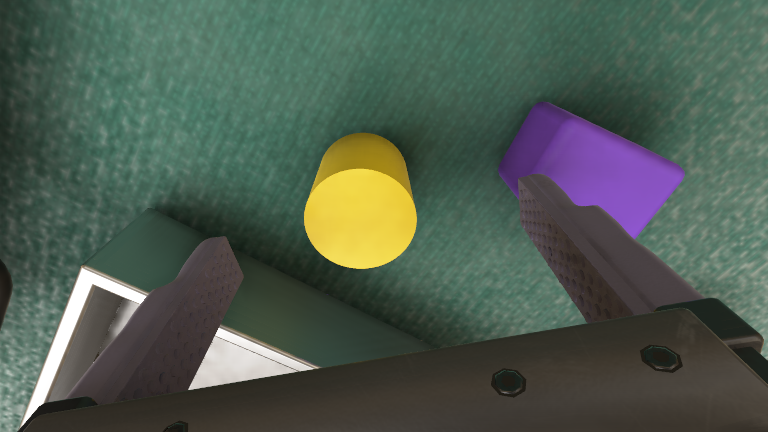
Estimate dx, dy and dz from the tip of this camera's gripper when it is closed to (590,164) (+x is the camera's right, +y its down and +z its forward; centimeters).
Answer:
(8.6, -2.6, 0.6)

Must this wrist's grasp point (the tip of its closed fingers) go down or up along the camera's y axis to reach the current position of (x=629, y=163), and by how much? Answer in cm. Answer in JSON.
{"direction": "up", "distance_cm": 2.6}

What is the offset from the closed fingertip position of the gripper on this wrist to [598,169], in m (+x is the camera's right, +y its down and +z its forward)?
(0.090, -0.024, 0.007)

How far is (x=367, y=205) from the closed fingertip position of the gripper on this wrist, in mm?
10

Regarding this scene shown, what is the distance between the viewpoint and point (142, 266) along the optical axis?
0.568ft

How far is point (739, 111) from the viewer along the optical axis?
19.1cm

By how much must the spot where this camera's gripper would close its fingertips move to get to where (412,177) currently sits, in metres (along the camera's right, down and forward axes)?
(0.019, -0.025, 0.050)

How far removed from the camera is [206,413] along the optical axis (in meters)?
0.06

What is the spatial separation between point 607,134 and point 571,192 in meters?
0.03

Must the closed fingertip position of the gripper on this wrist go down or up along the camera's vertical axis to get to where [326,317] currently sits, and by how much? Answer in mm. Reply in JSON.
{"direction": "down", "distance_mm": 50}

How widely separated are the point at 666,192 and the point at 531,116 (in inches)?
2.49

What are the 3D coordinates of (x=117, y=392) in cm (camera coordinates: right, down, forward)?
(-6.0, 4.0, 9.0)

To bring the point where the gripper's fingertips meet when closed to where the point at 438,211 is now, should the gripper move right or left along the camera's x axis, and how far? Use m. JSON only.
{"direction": "right", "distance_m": 0.033}

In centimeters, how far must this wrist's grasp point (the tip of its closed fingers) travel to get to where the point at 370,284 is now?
8.6

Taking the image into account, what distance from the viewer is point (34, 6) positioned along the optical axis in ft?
0.54

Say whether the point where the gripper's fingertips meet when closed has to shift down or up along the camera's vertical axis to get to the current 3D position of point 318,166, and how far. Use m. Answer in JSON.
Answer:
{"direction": "up", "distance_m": 0.030}

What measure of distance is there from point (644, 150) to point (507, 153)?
0.06 meters

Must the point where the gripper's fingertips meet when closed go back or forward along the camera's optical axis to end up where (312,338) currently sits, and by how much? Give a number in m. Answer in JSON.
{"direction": "forward", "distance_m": 0.045}

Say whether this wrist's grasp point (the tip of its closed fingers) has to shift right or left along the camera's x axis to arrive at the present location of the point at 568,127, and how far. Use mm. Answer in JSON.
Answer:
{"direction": "right", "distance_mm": 75}

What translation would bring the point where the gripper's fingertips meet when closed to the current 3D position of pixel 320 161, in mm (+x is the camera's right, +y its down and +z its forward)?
(-27, -32, 45)
